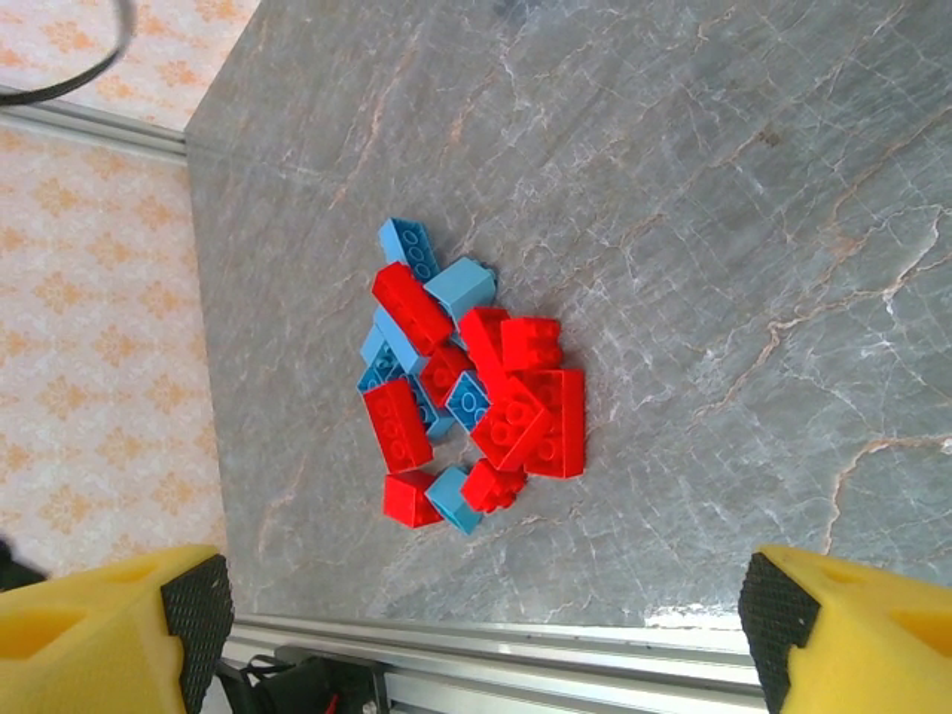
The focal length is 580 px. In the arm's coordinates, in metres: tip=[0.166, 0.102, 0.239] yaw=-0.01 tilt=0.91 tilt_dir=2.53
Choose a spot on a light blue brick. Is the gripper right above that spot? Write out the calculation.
Light blue brick: at (444, 494)
Where the gripper would land: (866, 435)
Gap right in the image ~ -0.249 m
Gap up in the image ~ -0.061 m
Image right, in the arm's axes = (cos(yaw), sin(yaw)) = (cos(-0.01), sin(-0.01)) = (1.000, -0.010)
Image up, in the arm's axes = (-sin(yaw), cos(yaw)) = (0.010, 1.000)
Move = gap right * image right + gap up * image up = -0.249 * (1.000, -0.010) + (-0.061) * (0.010, 1.000) = (-0.250, -0.059) m
Goal = tip + move = (0.166, 0.102) + (-0.250, -0.059) = (-0.084, 0.043) m
Length of the move = sqrt((-0.250)**2 + (-0.059)**2) = 0.257 m
Lined up (within 0.02 m)? 0.257 >= 0.02, so no
